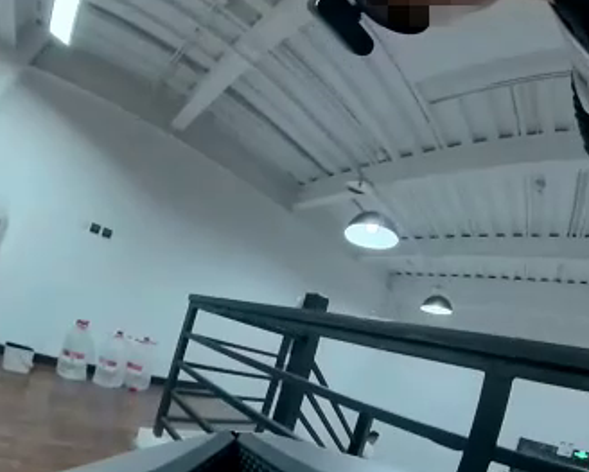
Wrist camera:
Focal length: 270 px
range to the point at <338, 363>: 4.243 m.
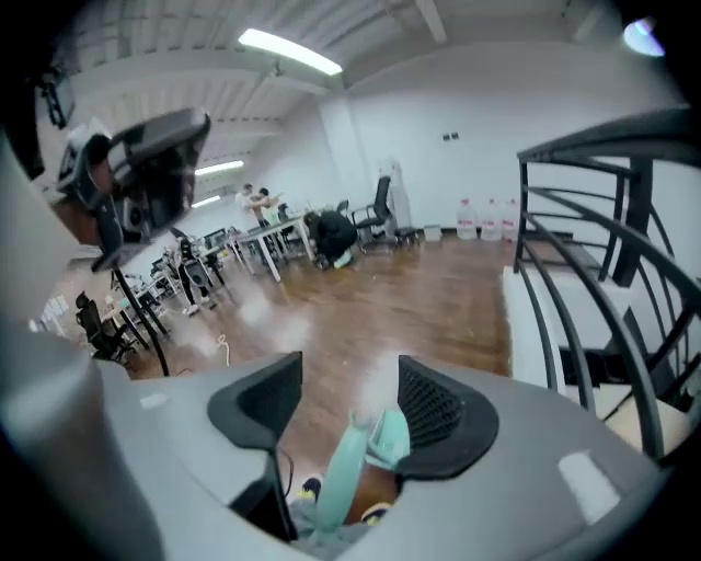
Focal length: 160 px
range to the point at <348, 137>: 2.031 m.
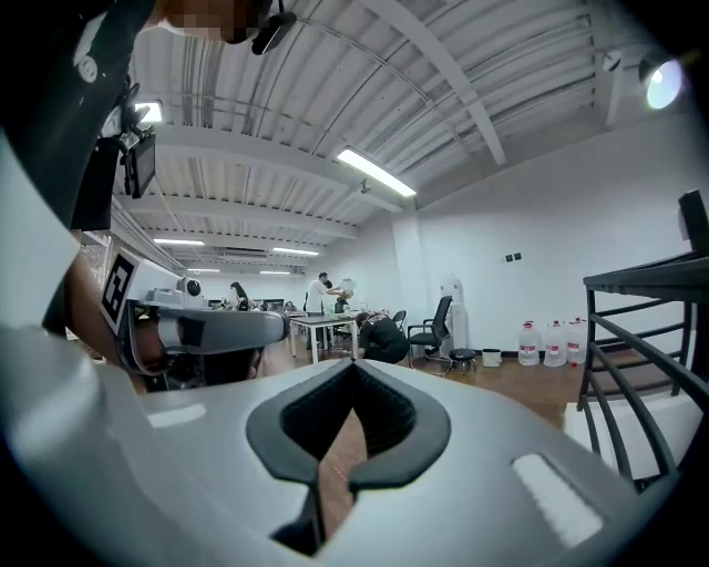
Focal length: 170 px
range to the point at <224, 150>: 1.198 m.
